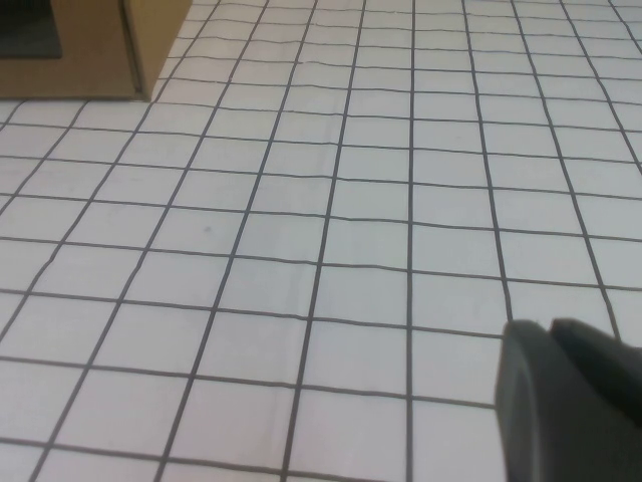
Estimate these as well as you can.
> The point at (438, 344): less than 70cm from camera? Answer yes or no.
yes
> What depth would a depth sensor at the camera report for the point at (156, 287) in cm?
31.3cm
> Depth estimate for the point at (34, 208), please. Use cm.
36.5cm
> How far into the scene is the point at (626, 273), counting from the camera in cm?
31.5cm
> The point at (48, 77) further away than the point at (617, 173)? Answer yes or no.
yes
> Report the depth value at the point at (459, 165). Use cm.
39.1cm
